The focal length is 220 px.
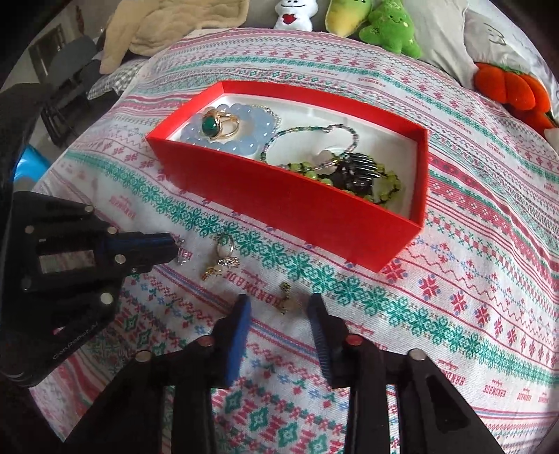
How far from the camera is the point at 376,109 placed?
0.120 meters

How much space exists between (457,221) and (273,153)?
0.160m

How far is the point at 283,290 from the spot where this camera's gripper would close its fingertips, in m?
0.010

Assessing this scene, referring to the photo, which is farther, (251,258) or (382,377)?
(251,258)

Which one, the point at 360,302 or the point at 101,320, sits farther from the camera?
the point at 360,302

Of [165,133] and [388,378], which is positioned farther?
[165,133]

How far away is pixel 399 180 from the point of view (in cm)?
10.8

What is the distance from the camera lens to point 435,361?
0.312ft

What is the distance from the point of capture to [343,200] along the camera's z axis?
0.294 ft

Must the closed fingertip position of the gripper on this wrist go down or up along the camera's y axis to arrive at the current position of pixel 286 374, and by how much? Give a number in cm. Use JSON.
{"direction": "down", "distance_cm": 3.5}

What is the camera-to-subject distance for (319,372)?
0.103 m

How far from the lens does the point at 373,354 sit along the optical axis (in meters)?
0.067

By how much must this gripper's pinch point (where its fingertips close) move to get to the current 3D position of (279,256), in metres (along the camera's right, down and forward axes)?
(-0.001, -0.030, 0.006)

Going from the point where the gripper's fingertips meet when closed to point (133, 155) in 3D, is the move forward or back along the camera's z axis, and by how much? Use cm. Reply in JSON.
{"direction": "forward", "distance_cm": 4.5}

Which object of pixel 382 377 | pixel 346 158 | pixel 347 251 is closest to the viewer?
pixel 382 377

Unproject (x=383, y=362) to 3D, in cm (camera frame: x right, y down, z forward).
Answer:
(3.7, 4.2, 6.3)

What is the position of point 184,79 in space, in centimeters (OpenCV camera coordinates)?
(-15.8, -27.2, 24.9)

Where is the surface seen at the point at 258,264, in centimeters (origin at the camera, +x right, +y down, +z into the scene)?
(-1.4, 1.2, 13.3)

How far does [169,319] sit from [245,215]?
0.089 m

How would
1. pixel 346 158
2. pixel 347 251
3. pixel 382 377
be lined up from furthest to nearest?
1. pixel 347 251
2. pixel 346 158
3. pixel 382 377

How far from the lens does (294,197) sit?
10.6 cm

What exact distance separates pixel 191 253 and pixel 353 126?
147 millimetres

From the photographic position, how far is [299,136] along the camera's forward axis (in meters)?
0.136

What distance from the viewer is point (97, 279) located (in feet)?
0.254

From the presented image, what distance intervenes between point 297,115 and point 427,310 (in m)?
0.167

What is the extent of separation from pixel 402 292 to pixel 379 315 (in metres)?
0.021

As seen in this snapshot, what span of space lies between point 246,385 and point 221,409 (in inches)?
0.89
